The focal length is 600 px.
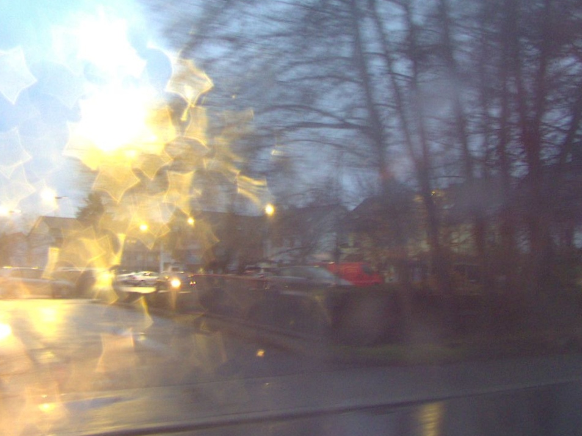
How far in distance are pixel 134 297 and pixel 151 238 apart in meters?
2.04

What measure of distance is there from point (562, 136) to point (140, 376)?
39.9 ft

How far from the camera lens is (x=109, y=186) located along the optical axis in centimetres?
1656

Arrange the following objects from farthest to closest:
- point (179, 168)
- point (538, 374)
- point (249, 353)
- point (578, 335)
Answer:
point (179, 168)
point (578, 335)
point (249, 353)
point (538, 374)

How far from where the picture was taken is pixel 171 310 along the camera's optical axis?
1599 cm

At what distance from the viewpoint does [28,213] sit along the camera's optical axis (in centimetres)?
4258

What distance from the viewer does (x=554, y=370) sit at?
987cm

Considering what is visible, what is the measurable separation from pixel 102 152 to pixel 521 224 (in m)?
11.7

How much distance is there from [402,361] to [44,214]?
39.6m

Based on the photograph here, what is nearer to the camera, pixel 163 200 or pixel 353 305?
pixel 163 200

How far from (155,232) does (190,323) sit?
4.73 m

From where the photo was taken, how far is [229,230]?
1724 centimetres

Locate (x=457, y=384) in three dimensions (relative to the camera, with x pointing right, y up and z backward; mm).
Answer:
(2292, -2236, -8550)

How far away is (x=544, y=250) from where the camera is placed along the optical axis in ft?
55.3

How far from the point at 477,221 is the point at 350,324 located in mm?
4941

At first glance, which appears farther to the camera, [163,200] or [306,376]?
[163,200]

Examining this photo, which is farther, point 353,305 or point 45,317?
point 353,305

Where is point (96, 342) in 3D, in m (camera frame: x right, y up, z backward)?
(-3.53, -2.16, -10.46)

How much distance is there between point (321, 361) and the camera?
978cm

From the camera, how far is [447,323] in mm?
14099

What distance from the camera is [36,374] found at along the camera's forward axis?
25.7 feet

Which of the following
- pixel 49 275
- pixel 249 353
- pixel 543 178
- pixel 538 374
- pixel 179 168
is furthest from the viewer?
pixel 49 275

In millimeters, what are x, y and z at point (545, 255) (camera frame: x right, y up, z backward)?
(6648, -988, -16789)
